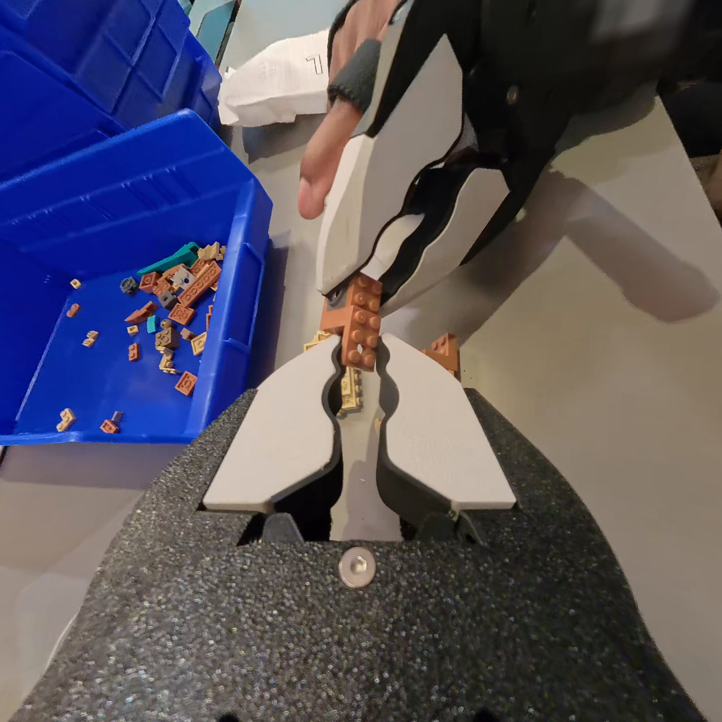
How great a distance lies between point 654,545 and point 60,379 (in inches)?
18.31

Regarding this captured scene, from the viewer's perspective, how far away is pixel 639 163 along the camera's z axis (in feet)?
0.661

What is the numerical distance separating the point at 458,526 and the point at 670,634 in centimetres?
14.7

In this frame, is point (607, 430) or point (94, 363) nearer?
point (607, 430)

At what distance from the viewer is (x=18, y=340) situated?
0.306 m

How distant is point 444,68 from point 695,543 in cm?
21.7

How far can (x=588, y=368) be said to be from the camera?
0.553 ft

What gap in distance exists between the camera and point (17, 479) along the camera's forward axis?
0.272 meters

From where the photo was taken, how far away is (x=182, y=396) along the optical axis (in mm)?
246

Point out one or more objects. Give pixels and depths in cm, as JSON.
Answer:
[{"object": "blue bin", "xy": [250, 281], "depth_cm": 22.1}]

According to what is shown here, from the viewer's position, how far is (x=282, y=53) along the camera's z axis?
34.4cm

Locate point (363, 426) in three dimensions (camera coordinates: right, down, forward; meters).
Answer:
(0.002, 0.042, 0.195)

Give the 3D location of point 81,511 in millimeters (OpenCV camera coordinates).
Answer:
(-220, 118, 238)

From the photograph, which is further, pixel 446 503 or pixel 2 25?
pixel 2 25

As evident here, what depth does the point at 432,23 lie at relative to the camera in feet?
0.315

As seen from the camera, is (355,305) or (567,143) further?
(567,143)

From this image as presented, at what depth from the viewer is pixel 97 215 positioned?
27.2 cm

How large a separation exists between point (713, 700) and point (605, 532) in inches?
2.34
